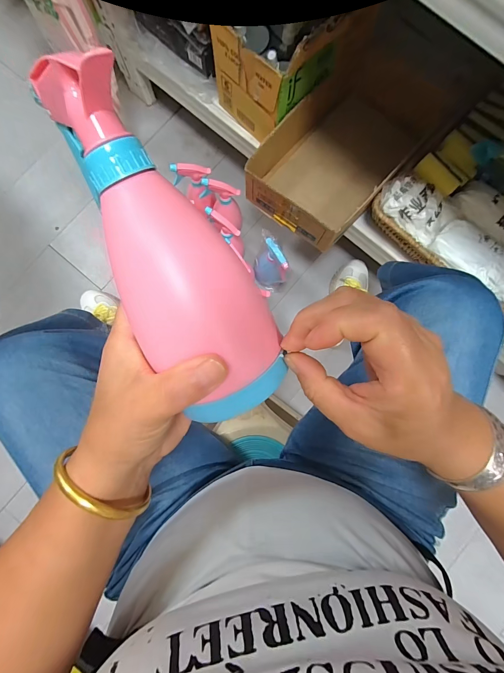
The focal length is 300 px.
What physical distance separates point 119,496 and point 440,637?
0.193 m

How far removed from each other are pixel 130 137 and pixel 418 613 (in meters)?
0.292

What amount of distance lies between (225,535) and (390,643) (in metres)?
0.149

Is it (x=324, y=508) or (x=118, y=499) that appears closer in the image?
(x=118, y=499)

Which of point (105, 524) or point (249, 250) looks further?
point (249, 250)

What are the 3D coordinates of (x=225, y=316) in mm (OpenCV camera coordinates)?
(-15, -11, 171)

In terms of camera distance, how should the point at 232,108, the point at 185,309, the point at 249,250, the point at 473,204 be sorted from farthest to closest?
the point at 249,250 > the point at 232,108 > the point at 473,204 > the point at 185,309

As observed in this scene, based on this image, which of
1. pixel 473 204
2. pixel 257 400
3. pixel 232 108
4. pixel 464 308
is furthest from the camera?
pixel 232 108

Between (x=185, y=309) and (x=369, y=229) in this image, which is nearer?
(x=185, y=309)

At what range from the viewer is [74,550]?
0.190 meters

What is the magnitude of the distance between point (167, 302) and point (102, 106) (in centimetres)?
9.1

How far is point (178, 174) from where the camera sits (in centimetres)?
72.8

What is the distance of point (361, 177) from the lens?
72.9 cm

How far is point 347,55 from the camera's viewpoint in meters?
0.665

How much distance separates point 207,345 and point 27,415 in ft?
0.999

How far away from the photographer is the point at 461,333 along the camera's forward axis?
0.362 m

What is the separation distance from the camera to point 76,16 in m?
0.617

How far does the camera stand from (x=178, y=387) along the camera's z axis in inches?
5.88

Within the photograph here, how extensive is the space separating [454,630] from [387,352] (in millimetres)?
158

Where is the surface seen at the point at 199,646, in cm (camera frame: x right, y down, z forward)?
(-2.8, 16.5, 16.2)

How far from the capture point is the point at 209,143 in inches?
37.00

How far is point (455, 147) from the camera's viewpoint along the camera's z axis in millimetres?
680

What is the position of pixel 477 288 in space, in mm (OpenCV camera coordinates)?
(284, -61, 383)
